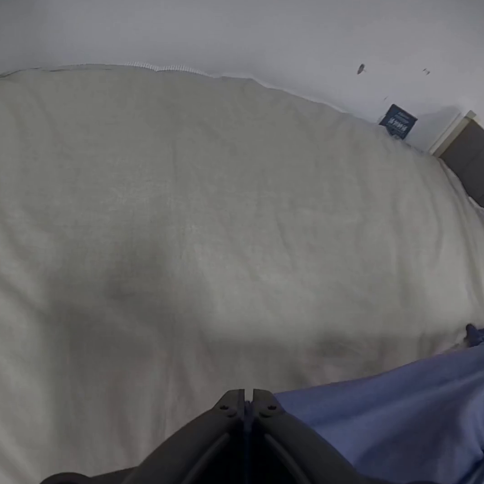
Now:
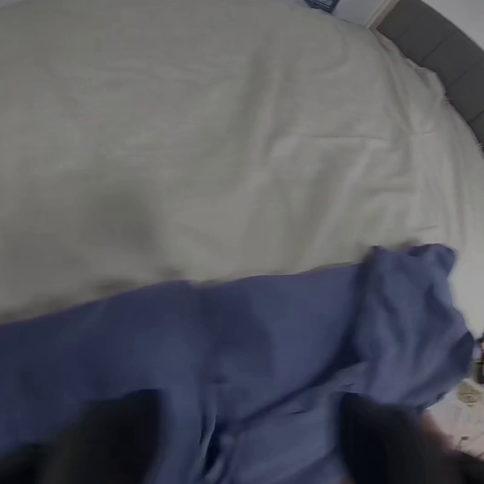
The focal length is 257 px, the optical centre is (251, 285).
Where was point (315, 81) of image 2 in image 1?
[432, 284]
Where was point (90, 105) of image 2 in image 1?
[313, 342]
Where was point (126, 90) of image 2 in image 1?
[335, 323]
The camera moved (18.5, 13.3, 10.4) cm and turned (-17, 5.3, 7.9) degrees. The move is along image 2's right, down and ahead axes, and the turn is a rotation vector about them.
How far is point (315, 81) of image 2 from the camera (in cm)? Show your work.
Match in image 1: (432, 284)
Lens distortion: too large to triangulate
Depth by eye ≈ 28.8 cm
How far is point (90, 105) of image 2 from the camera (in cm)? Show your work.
Match in image 1: (313, 342)
Lens distortion: too large to triangulate
Depth by eye ≈ 16.2 cm
